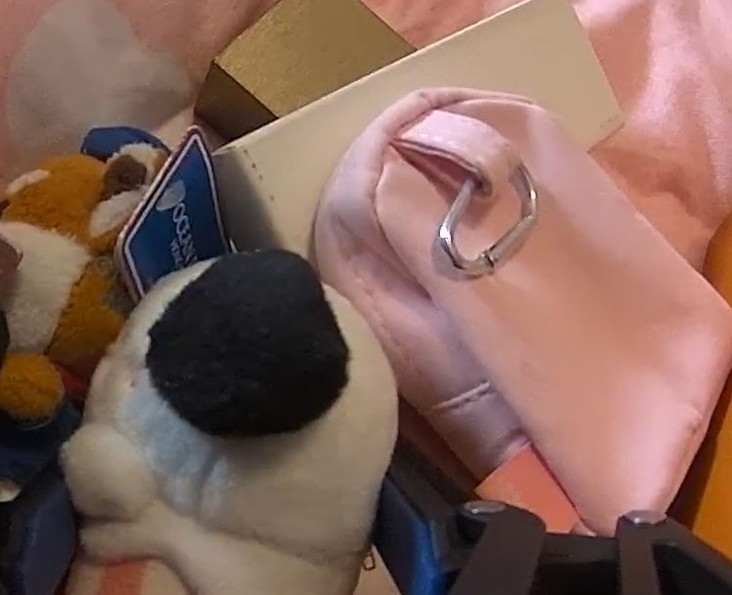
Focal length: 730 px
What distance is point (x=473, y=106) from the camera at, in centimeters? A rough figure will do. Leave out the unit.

19

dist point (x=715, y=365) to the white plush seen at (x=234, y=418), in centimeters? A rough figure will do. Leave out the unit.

14

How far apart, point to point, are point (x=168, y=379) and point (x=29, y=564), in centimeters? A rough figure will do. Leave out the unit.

4

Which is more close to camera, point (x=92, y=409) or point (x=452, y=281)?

point (x=92, y=409)

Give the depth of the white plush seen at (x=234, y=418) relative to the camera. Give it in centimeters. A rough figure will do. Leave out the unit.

11

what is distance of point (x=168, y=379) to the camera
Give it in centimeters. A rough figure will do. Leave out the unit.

11

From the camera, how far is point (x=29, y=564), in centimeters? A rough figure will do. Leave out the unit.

9

